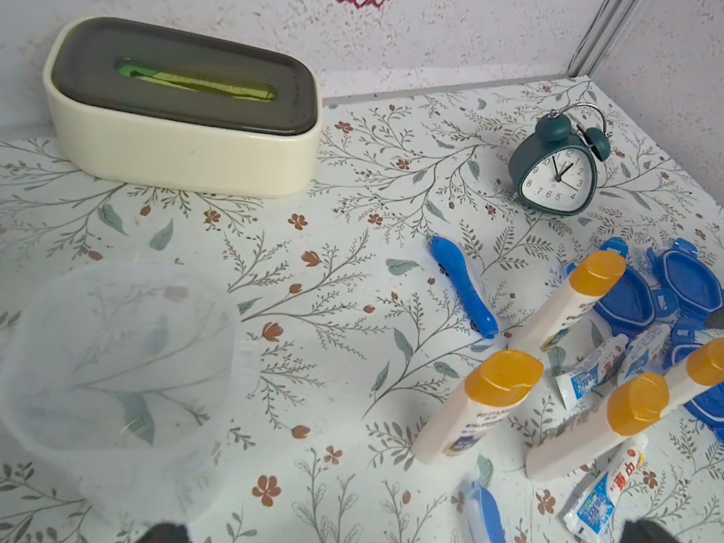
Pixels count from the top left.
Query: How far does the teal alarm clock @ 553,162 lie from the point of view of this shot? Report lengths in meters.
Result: approximately 0.481 m
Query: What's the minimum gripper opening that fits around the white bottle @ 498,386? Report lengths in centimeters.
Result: approximately 3.2 cm
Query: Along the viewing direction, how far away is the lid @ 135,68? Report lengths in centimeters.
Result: approximately 34.4 cm
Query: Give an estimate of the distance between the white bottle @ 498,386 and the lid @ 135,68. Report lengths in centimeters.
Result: approximately 33.7 cm
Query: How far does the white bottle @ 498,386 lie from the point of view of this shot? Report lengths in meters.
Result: approximately 0.240 m
